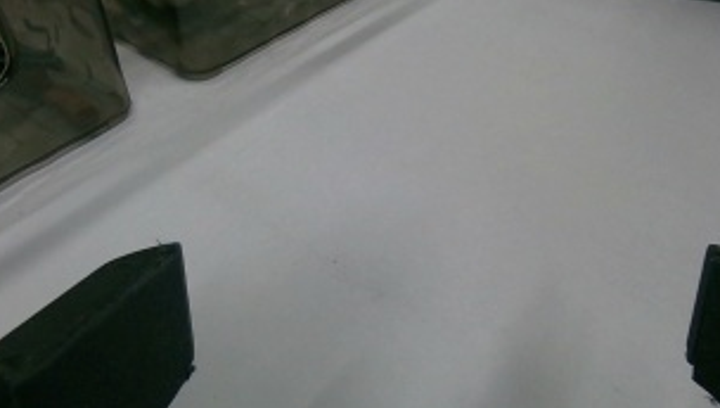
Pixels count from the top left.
Of point x=58, y=86 and point x=711, y=79, the lower depth value goes to point x=58, y=86.
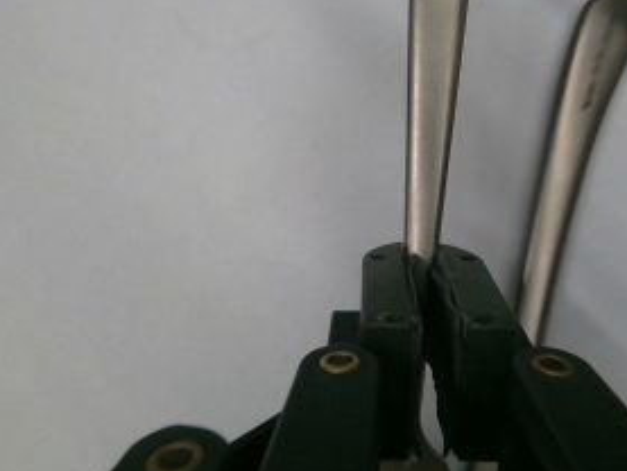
Of point x=408, y=288 and point x=195, y=64, the lower depth value goes to point x=408, y=288.
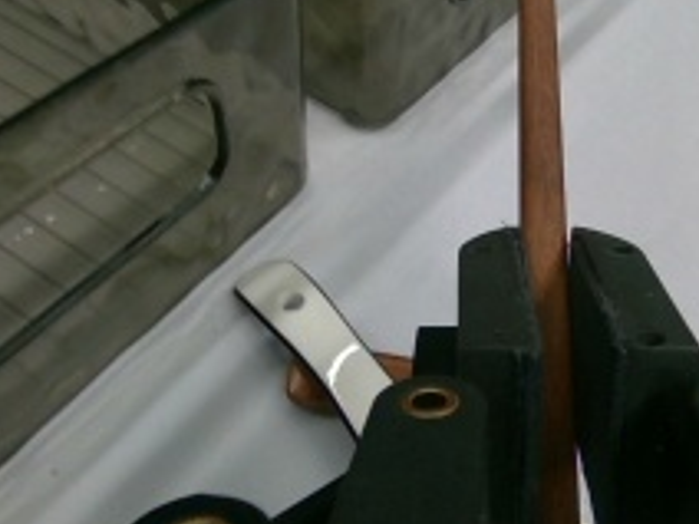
Of point x=450, y=301 and point x=47, y=54, the lower depth value goes to point x=450, y=301.
